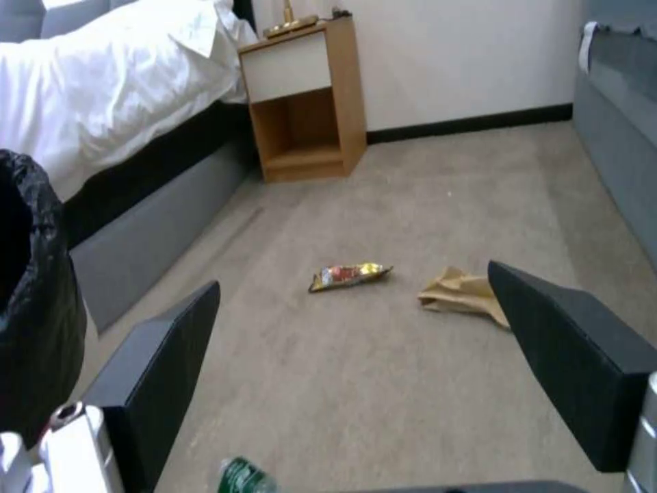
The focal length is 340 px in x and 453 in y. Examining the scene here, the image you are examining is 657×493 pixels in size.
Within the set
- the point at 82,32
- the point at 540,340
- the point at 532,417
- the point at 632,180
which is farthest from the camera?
the point at 82,32

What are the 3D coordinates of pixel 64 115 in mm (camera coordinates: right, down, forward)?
(-610, -220, 780)

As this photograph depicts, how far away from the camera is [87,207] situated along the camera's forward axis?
868mm

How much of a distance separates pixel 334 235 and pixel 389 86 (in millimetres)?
717

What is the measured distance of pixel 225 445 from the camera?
55.8 cm

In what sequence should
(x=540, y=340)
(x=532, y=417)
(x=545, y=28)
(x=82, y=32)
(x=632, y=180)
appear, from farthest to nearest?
(x=545, y=28) → (x=82, y=32) → (x=632, y=180) → (x=532, y=417) → (x=540, y=340)

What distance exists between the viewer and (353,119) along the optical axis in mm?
1411

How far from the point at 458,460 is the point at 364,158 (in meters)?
1.120

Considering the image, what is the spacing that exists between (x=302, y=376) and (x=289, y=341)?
94mm

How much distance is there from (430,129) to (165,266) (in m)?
1.125

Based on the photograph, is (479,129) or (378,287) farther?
(479,129)

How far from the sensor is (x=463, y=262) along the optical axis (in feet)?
2.558

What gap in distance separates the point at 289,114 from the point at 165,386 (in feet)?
5.199

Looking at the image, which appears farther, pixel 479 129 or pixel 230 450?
pixel 479 129

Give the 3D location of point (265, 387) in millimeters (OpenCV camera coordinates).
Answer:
(-116, 204, 633)

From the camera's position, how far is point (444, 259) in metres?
0.810

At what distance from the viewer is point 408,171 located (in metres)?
1.251

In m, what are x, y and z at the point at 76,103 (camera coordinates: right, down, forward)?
(-0.605, -0.251, 0.809)

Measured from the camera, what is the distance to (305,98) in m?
1.524

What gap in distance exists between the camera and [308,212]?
117.9 centimetres

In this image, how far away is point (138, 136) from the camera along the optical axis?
0.959 m

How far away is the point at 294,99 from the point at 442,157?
2.271 ft

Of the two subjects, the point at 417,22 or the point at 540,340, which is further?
the point at 417,22
